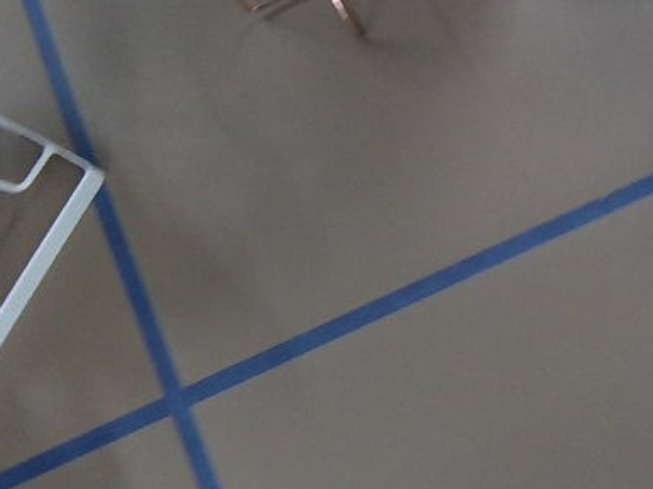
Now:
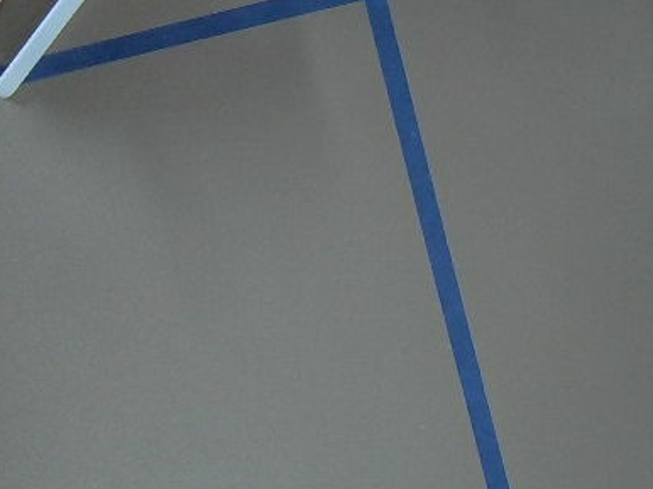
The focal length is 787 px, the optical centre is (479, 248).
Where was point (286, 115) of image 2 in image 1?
out of view
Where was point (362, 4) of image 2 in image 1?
[170, 418]
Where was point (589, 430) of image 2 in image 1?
out of view
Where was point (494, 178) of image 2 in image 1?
out of view
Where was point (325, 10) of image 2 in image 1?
[137, 432]
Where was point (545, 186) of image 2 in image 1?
out of view
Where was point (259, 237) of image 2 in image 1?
out of view
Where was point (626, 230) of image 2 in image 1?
out of view
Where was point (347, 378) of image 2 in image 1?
out of view
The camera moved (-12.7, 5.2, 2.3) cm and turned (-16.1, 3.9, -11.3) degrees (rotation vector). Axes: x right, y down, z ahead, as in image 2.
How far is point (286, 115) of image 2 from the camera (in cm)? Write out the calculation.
In image 1: out of view, so can't triangulate
Depth ≈ 35.4 cm
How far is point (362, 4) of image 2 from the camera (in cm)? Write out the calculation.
In image 1: (170, 418)
Lens distortion: small
Corrected for the turn = (170, 418) rotated by (16.1, -3.9, 11.3) degrees = (104, 127)
Shift in x = 104 − 362 = -258 px
Pixels from centre = 104 − 479 = -375 px
Depth = (focal length × move right − pixels from centre × move ahead) / shift = (787 × (-12.7) − (-375) × 2.3) / (-258) = (-9994.9 − (-862.5)) / (-258) = -9132.4 / (-258) = 35.4 cm
